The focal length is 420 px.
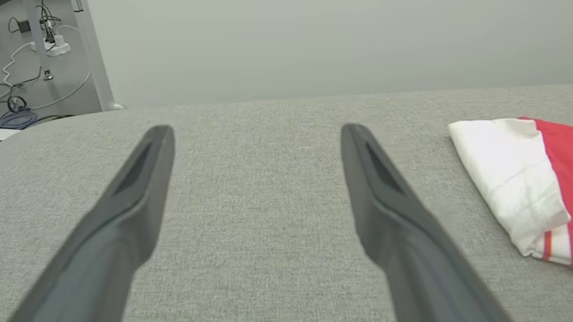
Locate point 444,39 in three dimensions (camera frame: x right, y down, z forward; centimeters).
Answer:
(25.7, -20.0, 69.1)

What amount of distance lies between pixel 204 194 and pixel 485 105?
303mm

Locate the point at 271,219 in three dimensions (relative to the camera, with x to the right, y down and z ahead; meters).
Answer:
(-0.012, 0.041, 0.309)

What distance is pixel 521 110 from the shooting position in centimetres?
43.0

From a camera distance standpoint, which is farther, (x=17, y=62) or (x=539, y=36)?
(x=17, y=62)

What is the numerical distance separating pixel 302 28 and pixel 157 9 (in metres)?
0.244

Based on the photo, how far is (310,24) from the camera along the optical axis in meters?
0.672

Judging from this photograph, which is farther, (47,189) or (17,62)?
(17,62)

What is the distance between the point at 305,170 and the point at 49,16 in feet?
7.689

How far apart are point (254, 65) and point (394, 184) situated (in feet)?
2.146

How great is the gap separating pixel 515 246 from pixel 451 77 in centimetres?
51.2

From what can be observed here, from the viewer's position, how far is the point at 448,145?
14.78 inches

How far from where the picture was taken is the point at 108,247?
0.234 feet

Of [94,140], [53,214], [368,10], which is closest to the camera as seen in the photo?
[53,214]

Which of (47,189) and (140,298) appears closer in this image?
(140,298)

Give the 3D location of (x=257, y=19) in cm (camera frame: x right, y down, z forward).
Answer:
(-4.7, -23.3, 66.4)

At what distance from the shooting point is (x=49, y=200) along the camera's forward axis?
13.59 inches

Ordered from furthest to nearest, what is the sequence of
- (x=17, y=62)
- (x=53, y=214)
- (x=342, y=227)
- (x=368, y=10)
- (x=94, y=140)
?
1. (x=17, y=62)
2. (x=368, y=10)
3. (x=94, y=140)
4. (x=53, y=214)
5. (x=342, y=227)

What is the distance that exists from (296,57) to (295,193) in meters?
0.428

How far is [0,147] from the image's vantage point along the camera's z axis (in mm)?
458

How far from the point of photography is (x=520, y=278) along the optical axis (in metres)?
0.264

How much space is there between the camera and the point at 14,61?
5.745 ft

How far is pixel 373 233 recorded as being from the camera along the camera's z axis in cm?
8.8
